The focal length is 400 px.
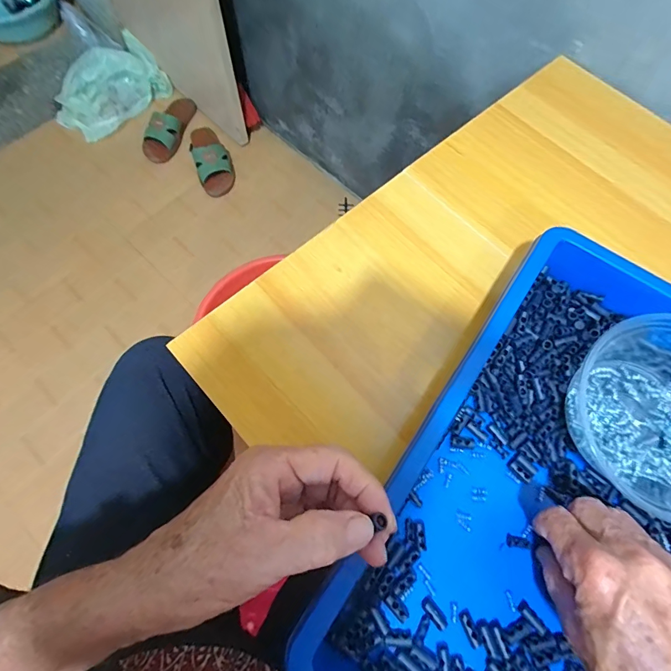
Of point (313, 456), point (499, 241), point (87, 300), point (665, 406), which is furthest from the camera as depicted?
point (87, 300)

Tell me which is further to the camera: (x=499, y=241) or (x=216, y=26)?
(x=216, y=26)

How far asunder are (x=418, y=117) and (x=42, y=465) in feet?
3.34

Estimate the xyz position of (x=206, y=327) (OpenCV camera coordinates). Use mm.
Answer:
(-112, -7, 344)

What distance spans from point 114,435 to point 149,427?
0.136ft

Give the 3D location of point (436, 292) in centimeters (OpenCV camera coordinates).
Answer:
(9.3, -4.0, 36.6)

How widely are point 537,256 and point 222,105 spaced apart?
0.95 metres

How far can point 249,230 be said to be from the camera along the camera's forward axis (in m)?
0.99

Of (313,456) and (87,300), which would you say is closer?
(313,456)

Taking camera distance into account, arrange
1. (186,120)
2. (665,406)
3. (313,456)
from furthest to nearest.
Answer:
(186,120) → (665,406) → (313,456)

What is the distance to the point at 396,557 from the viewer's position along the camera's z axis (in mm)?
280

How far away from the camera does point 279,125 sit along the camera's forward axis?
1.06 m

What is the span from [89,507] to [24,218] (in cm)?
87.4

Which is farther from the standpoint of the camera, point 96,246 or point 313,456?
point 96,246

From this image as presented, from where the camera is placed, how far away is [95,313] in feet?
3.10

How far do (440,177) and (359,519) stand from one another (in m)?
0.36

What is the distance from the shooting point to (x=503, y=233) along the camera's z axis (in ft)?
1.32

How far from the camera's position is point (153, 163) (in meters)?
1.03

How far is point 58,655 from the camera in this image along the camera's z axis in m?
0.19

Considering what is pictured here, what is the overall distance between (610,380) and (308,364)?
24.9cm

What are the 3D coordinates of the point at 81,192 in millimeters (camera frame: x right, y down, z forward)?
(-650, -364, 1010)

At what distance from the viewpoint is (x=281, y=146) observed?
3.507ft

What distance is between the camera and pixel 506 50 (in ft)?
1.77
